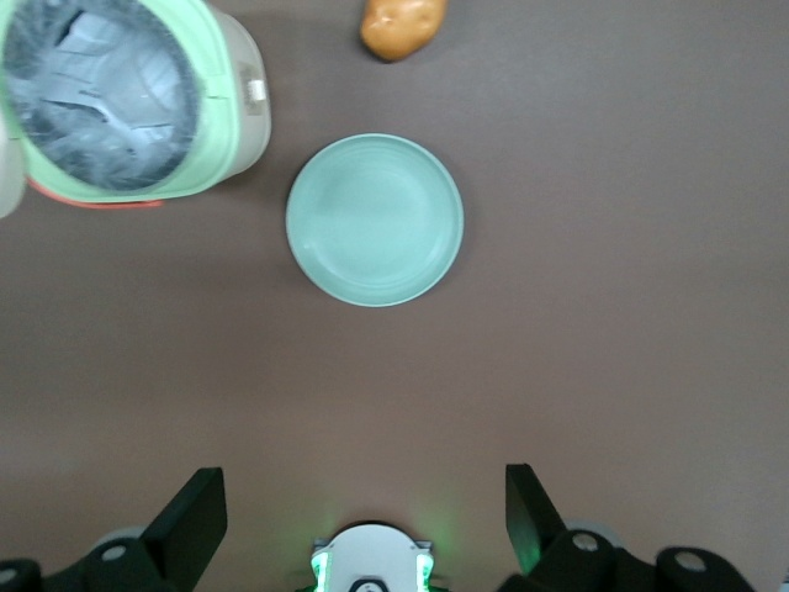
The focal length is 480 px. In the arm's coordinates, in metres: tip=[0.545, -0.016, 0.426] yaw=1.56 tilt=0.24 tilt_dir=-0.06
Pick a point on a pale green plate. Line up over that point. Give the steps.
Pale green plate: at (374, 222)
Where the gripper would land: (395, 210)
Offset right in the image ≈ -0.026 m
Offset up in the image ≈ -0.013 m
Image right, in the arm's axes = (cos(yaw), sin(yaw)) = (cos(1.56), sin(1.56)) = (0.011, 1.000)
Image up, in the arm's axes = (-sin(yaw), cos(yaw)) = (-1.000, 0.011)
Move = offset right × image right + offset up × image up = -0.026 × (0.011, 1.000) + (-0.013) × (-1.000, 0.011) = (0.013, -0.026) m
Goal = tip + move = (0.545, -0.016) + (0.013, -0.026) = (0.558, -0.042) m
Distance to move = √(0.013² + (-0.026)²) = 0.029 m
Lined up before the move (within 0.02 m)? 0.029 ≥ 0.02, so no
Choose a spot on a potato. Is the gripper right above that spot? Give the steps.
Potato: at (398, 27)
Where the gripper would land: (395, 210)
Offset right in the image ≈ 0.008 m
Offset up in the image ≈ 0.181 m
Image right, in the arm's axes = (cos(yaw), sin(yaw)) = (cos(1.56), sin(1.56)) = (0.011, 1.000)
Image up, in the arm's axes = (-sin(yaw), cos(yaw)) = (-1.000, 0.011)
Move = offset right × image right + offset up × image up = 0.008 × (0.011, 1.000) + 0.181 × (-1.000, 0.011) = (-0.181, 0.010) m
Goal = tip + move = (0.545, -0.016) + (-0.181, 0.010) = (0.364, -0.006) m
Distance to move = √((-0.181)² + 0.010²) = 0.181 m
Lined up (within 0.02 m)? 0.181 ≥ 0.02, so no
